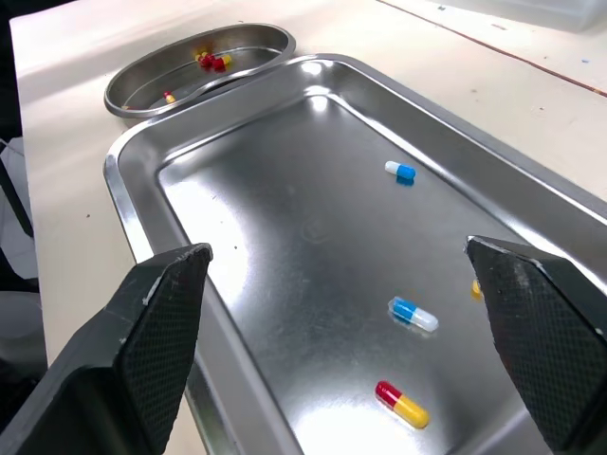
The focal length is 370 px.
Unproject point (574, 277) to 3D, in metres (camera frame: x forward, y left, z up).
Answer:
(0.068, -0.050, -0.009)

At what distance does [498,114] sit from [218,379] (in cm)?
25.3

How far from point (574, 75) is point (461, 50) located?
3.61 inches

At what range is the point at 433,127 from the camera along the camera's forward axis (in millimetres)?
241

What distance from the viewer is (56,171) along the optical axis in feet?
0.972

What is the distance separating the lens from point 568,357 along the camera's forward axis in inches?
2.50

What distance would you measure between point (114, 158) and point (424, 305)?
0.221 metres

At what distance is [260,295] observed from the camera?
0.647 feet

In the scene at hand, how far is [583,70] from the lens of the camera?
11.20 inches

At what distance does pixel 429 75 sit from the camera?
12.15 inches

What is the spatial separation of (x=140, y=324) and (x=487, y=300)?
7.7 centimetres

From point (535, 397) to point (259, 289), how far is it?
0.145 metres

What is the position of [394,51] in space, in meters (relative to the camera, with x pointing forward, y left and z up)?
(0.343, -0.084, 0.163)

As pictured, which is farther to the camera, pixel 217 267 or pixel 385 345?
pixel 217 267

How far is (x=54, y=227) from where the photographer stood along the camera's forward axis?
254mm

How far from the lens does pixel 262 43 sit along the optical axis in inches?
14.78

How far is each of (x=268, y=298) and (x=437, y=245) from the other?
0.096 metres

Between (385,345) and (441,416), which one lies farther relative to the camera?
(385,345)

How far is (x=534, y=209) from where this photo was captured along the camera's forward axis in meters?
0.196

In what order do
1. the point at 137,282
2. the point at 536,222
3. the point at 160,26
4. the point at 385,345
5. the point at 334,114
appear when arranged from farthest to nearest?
the point at 160,26, the point at 334,114, the point at 536,222, the point at 385,345, the point at 137,282

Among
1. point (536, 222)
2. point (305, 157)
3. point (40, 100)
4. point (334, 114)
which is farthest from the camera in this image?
point (40, 100)

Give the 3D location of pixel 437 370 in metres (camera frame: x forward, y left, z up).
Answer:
(0.161, -0.058, -0.062)

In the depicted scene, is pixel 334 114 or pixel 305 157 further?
pixel 334 114
